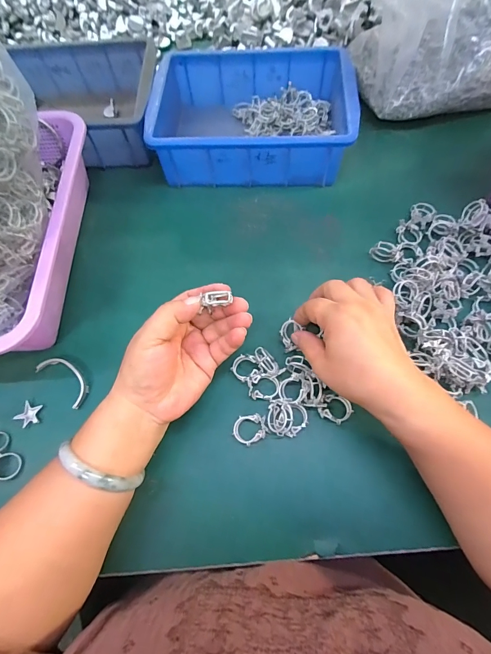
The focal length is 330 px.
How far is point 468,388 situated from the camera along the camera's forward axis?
0.306 metres

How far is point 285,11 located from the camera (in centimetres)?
49.5

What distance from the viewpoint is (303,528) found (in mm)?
266

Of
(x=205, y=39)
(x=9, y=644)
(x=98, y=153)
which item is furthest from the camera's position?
(x=205, y=39)

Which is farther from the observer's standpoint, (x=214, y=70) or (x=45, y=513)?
(x=214, y=70)

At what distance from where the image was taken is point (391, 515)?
0.262 m

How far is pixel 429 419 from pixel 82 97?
0.651 m

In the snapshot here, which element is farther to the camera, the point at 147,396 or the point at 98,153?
the point at 98,153

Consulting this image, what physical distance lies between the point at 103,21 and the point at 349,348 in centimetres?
67.8

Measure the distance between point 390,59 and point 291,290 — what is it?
314 mm

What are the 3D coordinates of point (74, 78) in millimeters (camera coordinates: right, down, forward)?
(-255, -370, 485)

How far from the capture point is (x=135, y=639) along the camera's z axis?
0.180 m

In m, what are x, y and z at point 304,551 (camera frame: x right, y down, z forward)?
(0.048, 0.181, 0.262)

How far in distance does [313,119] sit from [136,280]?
0.308 metres

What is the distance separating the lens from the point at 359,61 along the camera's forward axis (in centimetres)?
45.1

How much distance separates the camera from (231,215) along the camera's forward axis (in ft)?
1.339

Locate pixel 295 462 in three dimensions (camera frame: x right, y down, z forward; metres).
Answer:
(0.044, 0.118, 0.283)

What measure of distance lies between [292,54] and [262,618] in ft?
1.897

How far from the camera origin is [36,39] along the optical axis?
53.2 cm

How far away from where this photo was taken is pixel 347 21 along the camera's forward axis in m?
0.473

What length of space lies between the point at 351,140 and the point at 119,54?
0.363 meters

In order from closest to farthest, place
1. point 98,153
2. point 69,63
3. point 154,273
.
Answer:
point 154,273 < point 98,153 < point 69,63

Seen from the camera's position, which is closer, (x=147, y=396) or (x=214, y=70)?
(x=147, y=396)
